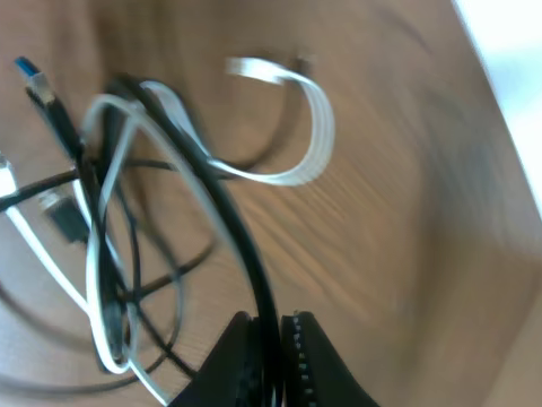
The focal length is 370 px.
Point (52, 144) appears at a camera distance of 0.22 m.
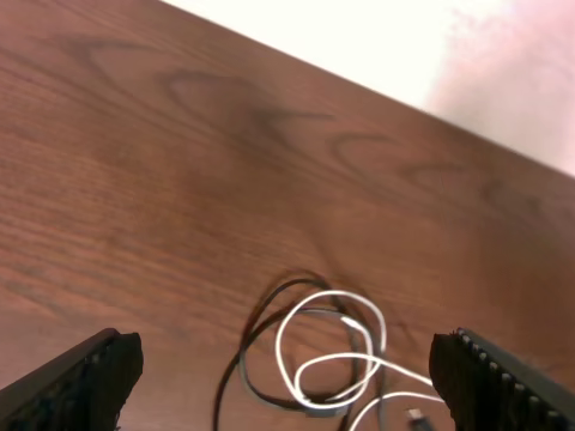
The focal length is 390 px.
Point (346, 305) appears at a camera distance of 0.41 m.
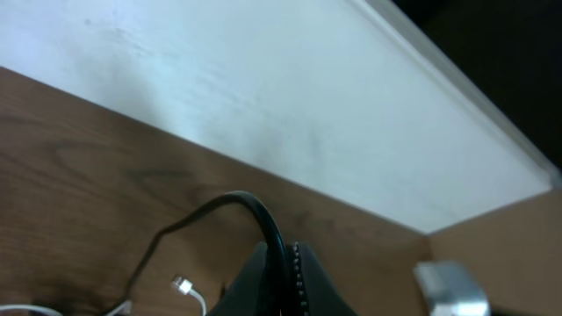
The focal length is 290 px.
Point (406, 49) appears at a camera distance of 0.40 m.
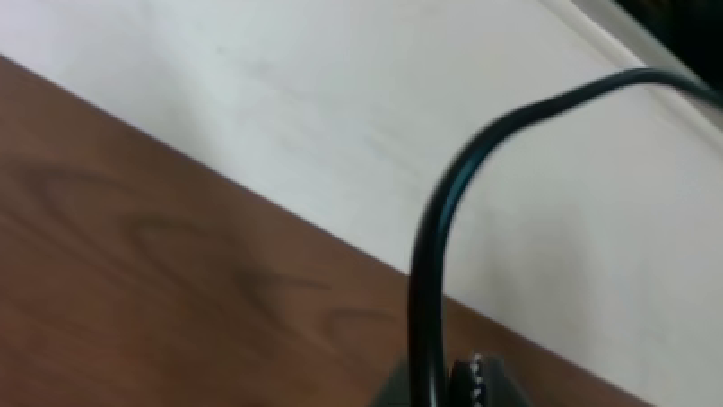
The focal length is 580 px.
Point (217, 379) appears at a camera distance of 0.52 m.
